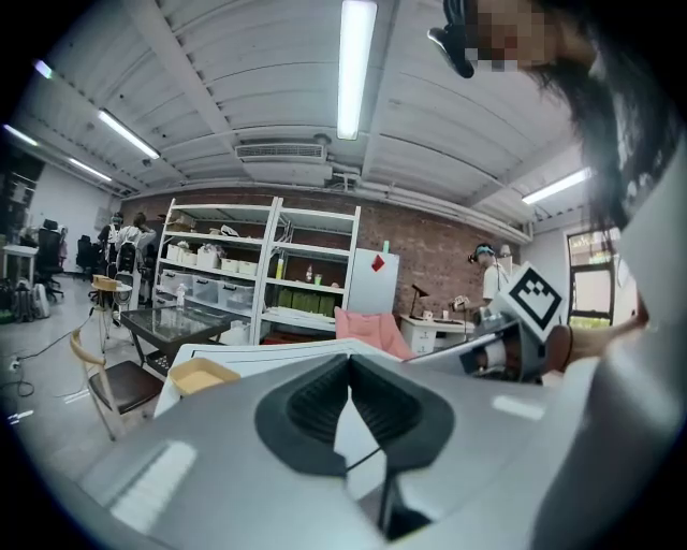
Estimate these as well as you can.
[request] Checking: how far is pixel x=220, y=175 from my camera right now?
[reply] 2.62 metres
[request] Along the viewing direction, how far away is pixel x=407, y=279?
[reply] 2.52 metres
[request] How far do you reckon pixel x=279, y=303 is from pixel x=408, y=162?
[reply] 2.66 metres
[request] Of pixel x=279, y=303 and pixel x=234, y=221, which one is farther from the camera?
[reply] pixel x=234, y=221
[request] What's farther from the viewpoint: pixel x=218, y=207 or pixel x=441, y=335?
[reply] pixel x=441, y=335
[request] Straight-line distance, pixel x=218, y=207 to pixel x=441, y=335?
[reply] 3.93 metres
